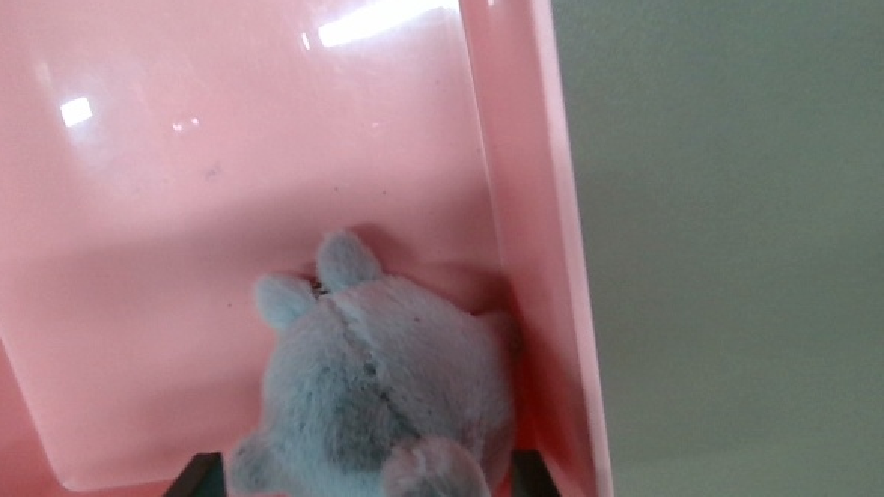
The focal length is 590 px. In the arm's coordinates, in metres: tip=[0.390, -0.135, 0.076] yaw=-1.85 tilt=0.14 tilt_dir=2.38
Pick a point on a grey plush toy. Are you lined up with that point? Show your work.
Grey plush toy: at (383, 436)
Spot straight below the gripper: (368, 461)
Gap right in the picture ≈ 0.003 m
Gap up in the picture ≈ 0.007 m
Picture right, in the arm's axes = (cos(yaw), sin(yaw)) = (cos(-1.85), sin(-1.85)) = (-0.276, -0.961)
Picture up, in the arm's axes = (-sin(yaw), cos(yaw)) = (0.961, -0.276)
Move = gap right × picture right + gap up × picture up = 0.003 × (-0.276, -0.961) + 0.007 × (0.961, -0.276) = (0.006, -0.005) m
Target = tip + move = (0.390, -0.135) + (0.006, -0.005) = (0.396, -0.140) m
Length of the move = √(0.006² + (-0.005)²) = 0.008 m
Lined up (within 0.02 m)? 0.008 < 0.02, so yes
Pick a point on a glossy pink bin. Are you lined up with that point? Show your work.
Glossy pink bin: at (176, 89)
Spot straight below the gripper: (368, 461)
Gap right in the picture ≈ -0.080 m
Gap up in the picture ≈ 0.107 m
Picture right, in the arm's axes = (cos(yaw), sin(yaw)) = (cos(-1.85), sin(-1.85)) = (-0.276, -0.961)
Picture up, in the arm's axes = (-sin(yaw), cos(yaw)) = (0.961, -0.276)
Move = gap right × picture right + gap up × picture up = -0.080 × (-0.276, -0.961) + 0.107 × (0.961, -0.276) = (0.125, 0.047) m
Target = tip + move = (0.390, -0.135) + (0.125, 0.047) = (0.515, -0.088) m
Length of the move = √(0.125² + 0.047²) = 0.134 m
Lined up (within 0.02 m)? 0.134 ≥ 0.02, so no
